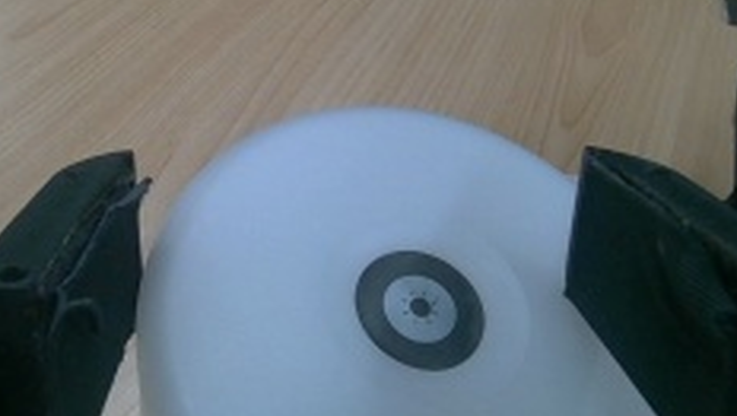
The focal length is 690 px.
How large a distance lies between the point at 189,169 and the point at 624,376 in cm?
19.6

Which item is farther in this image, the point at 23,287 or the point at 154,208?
the point at 154,208

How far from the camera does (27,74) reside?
0.265 meters

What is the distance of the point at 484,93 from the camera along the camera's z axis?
32.1cm

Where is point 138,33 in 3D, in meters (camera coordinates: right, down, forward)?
(-0.103, -0.078, 0.293)

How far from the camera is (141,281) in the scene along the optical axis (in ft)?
0.291

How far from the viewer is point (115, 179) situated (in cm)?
8.6

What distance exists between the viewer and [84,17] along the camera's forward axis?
0.290 metres

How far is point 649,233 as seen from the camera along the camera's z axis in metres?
0.083

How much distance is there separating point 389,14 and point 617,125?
0.389 ft

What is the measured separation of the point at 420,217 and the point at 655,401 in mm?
35

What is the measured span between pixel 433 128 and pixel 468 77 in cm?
22.1

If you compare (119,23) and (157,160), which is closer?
(157,160)

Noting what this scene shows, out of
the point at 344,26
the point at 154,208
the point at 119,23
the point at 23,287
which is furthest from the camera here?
the point at 344,26

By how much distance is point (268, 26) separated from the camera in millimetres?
314

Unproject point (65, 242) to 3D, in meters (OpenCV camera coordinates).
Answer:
(-0.032, 0.004, 0.070)

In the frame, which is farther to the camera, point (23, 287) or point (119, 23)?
point (119, 23)

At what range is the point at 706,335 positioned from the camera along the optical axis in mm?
75

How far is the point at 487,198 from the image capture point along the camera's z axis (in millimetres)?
103

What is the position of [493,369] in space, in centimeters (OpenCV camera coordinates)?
(1.5, 1.9, 8.7)

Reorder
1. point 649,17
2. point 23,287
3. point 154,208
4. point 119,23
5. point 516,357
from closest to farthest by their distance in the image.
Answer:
point 23,287 < point 516,357 < point 154,208 < point 119,23 < point 649,17

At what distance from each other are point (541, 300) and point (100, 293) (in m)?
0.056

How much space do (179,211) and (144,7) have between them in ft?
0.798
